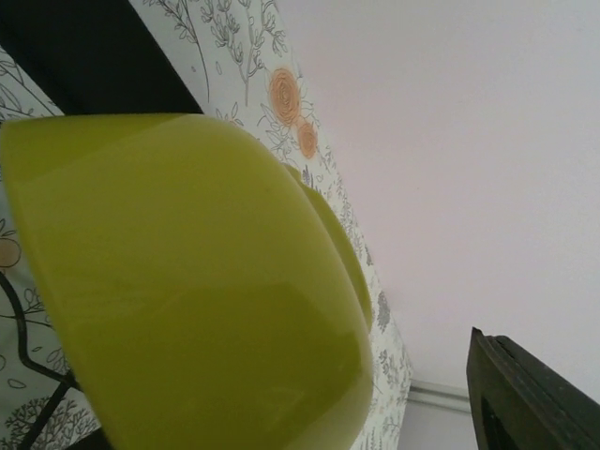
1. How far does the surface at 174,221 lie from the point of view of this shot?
It's about 0.074 m away.
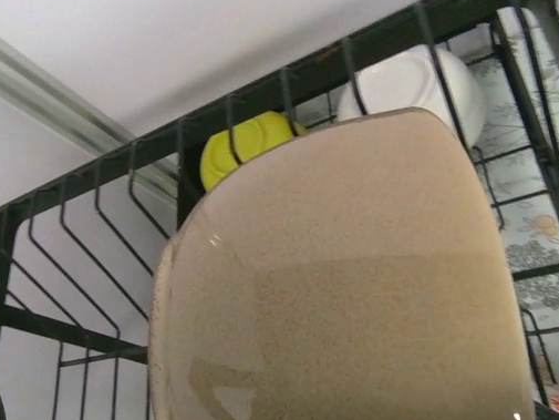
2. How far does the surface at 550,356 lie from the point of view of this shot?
It's about 0.324 m away.
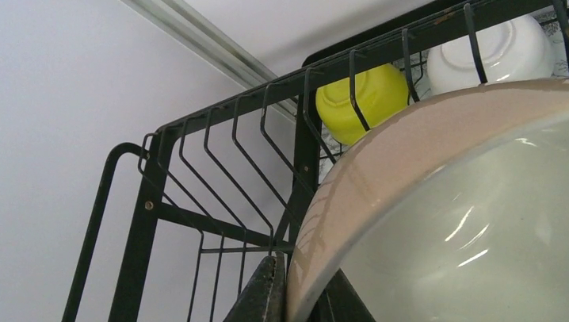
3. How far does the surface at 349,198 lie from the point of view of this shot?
It's about 0.073 m away.
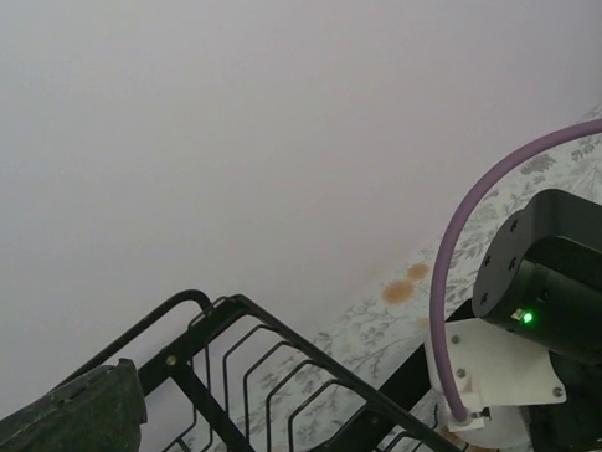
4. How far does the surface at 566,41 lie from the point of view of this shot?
It's about 0.724 m away.
